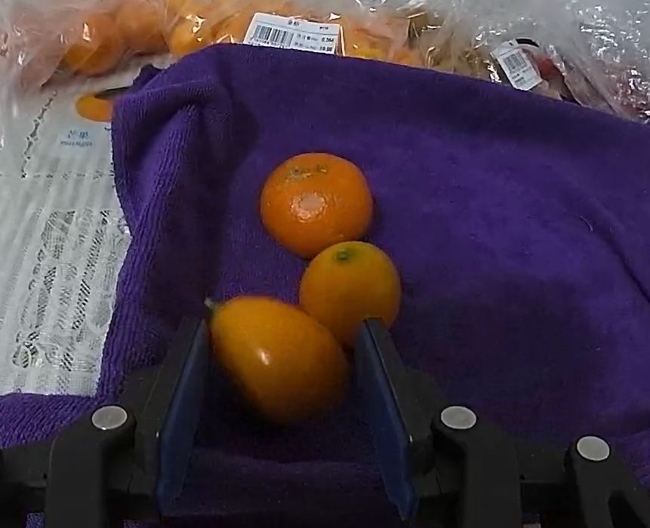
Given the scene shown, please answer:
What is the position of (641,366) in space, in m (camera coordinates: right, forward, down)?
(0.142, 0.170, 0.050)

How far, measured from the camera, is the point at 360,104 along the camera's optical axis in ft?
0.768

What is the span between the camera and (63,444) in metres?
0.067

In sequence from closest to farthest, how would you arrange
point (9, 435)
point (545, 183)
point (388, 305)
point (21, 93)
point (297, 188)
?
point (9, 435) < point (388, 305) < point (297, 188) < point (21, 93) < point (545, 183)

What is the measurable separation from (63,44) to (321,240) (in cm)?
18.6

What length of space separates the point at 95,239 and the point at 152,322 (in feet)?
0.242

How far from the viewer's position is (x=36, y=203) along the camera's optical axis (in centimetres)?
17.5

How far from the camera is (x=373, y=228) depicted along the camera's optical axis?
195 mm

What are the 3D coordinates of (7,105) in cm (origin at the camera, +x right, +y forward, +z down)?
(-16.1, 18.6, -7.7)

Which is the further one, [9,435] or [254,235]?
[254,235]

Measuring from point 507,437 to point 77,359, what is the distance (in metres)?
0.130

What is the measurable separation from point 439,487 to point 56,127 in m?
0.235

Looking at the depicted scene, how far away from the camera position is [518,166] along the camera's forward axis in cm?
24.8

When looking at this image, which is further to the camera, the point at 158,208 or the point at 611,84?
the point at 611,84

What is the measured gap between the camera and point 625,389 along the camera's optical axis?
16.2cm

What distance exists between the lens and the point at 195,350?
103 millimetres

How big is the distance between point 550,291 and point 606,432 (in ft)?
0.225

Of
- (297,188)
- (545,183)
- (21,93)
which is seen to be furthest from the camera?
(545,183)

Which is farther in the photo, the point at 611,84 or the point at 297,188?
the point at 611,84

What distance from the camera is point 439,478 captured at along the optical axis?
74mm

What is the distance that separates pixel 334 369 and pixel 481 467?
0.058 metres

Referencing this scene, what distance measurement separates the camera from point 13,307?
14.2 cm

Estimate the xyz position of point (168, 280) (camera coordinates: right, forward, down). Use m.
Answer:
(-0.046, 0.134, 0.006)
